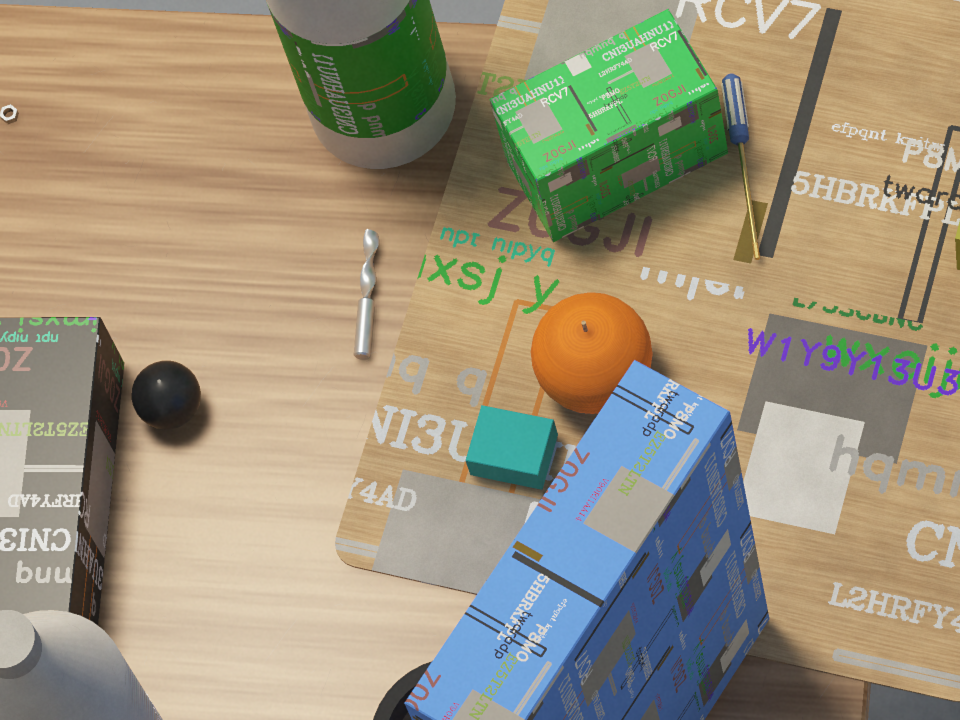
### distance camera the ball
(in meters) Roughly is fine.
Depth: 2.3 meters.

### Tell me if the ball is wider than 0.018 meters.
yes

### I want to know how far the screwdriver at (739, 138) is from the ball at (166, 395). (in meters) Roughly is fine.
0.4 meters or so.

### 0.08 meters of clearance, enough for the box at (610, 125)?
no

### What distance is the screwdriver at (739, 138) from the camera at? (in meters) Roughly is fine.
Depth: 2.3 meters.

